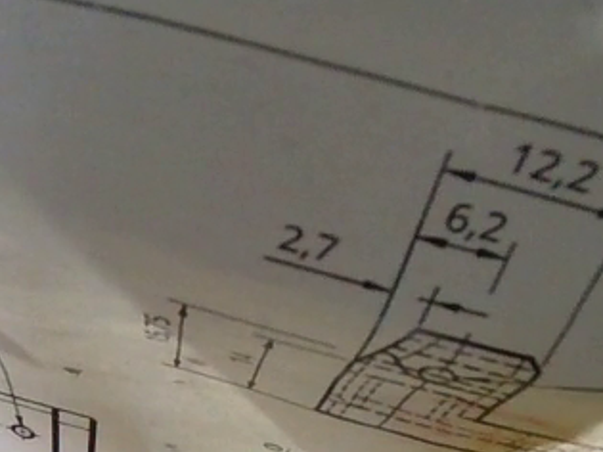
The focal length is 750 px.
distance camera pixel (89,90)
51 mm, roughly.

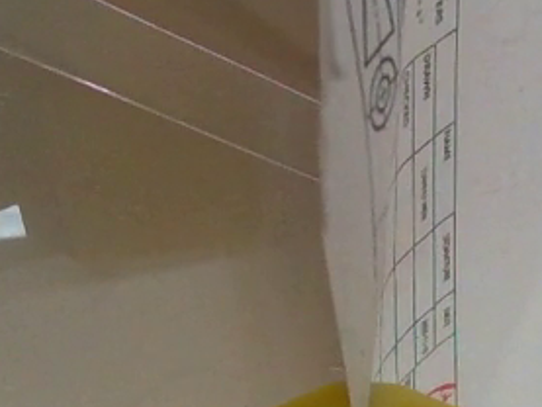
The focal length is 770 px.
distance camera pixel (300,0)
93 mm, roughly.

